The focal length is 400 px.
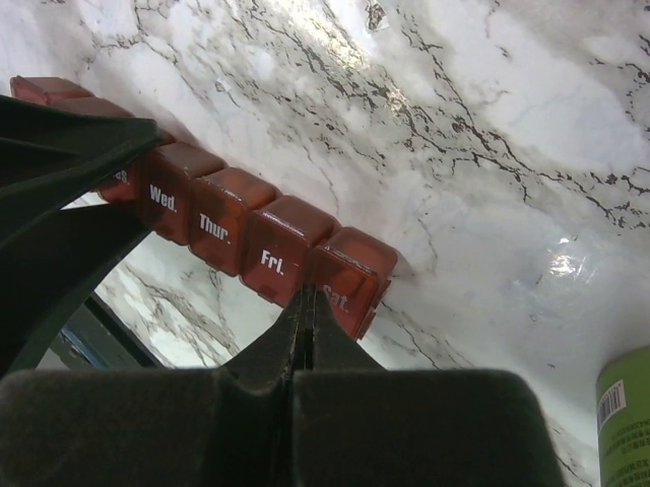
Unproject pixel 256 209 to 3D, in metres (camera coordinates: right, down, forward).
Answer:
(-0.028, -0.014, 0.154)

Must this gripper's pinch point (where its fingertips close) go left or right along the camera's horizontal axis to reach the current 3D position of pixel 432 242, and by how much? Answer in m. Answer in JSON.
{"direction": "right", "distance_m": 0.044}

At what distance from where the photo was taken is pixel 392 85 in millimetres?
127

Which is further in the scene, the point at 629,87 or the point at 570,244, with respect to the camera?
the point at 570,244

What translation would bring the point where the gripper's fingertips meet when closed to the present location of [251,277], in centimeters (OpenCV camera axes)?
(-2.5, -0.7, 1.5)

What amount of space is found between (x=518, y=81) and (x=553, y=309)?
0.076 metres

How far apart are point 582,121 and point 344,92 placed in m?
0.072

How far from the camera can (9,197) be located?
0.378ft

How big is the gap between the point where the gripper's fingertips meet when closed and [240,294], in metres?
0.076

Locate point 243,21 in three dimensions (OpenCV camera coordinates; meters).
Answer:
(-0.030, -0.080, 0.142)

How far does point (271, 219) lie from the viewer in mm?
148

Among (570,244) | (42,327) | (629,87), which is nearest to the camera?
(629,87)

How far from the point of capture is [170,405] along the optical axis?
0.032 meters

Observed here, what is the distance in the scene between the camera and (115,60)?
18.0 cm

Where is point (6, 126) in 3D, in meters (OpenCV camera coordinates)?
(-0.114, -0.042, 0.140)

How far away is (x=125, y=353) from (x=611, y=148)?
0.347 metres

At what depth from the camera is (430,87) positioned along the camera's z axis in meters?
0.122

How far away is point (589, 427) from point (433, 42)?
0.486 feet

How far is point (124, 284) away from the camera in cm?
27.0

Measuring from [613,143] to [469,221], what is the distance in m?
0.045

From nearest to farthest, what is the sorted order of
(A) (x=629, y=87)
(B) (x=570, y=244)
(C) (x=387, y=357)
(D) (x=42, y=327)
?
(A) (x=629, y=87) < (B) (x=570, y=244) < (D) (x=42, y=327) < (C) (x=387, y=357)

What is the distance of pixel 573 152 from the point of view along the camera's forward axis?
11.1cm

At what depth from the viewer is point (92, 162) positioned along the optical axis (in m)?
0.141

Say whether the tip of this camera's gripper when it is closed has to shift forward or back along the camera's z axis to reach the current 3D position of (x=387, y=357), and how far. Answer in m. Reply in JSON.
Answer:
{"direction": "forward", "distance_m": 0.032}

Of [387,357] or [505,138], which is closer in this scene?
[505,138]

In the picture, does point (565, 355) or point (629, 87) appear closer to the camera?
point (629, 87)

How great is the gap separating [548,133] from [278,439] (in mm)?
107
